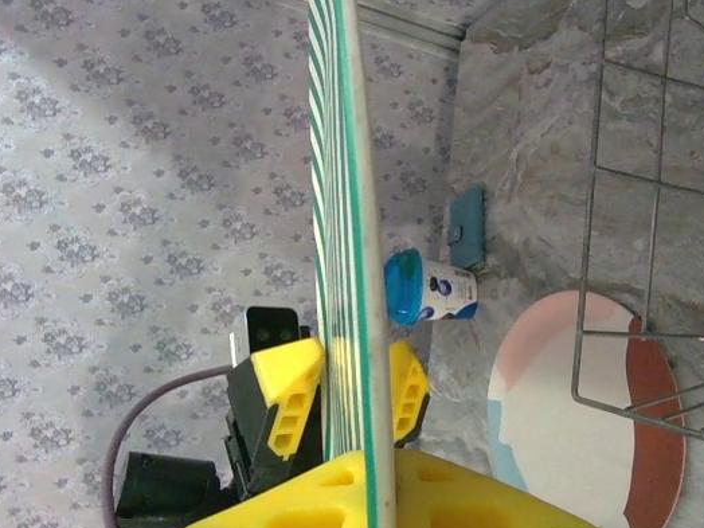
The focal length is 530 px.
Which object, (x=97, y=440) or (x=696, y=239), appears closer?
(x=696, y=239)

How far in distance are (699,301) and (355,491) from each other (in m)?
0.41

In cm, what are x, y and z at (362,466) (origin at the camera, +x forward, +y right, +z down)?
(8.2, 0.2, 3.2)

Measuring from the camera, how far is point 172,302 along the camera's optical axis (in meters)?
0.71

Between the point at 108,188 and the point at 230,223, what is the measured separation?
0.16 m

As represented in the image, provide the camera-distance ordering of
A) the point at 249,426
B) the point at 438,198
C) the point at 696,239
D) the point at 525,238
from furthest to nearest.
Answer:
the point at 438,198 → the point at 525,238 → the point at 696,239 → the point at 249,426

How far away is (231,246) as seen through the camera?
74.1 centimetres

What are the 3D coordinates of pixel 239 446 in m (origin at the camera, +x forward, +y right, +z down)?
(0.301, -0.064, 0.105)

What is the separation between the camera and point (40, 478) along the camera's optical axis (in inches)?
25.83

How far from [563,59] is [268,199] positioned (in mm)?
422

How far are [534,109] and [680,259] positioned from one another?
10.99 inches

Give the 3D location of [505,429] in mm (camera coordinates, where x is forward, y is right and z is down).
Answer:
(582, 175, 188)

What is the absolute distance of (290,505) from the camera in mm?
71

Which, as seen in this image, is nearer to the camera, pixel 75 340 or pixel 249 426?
pixel 249 426

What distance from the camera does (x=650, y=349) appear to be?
416mm

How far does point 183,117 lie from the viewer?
72.6cm

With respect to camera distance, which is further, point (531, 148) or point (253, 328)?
point (531, 148)

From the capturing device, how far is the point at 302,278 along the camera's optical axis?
77.4 centimetres

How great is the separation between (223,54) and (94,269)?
340 millimetres

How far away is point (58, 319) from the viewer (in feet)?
2.19

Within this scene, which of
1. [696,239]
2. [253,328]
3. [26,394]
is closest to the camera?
[253,328]

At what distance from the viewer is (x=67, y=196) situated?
2.220 feet

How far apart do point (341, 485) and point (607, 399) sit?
45.2 centimetres
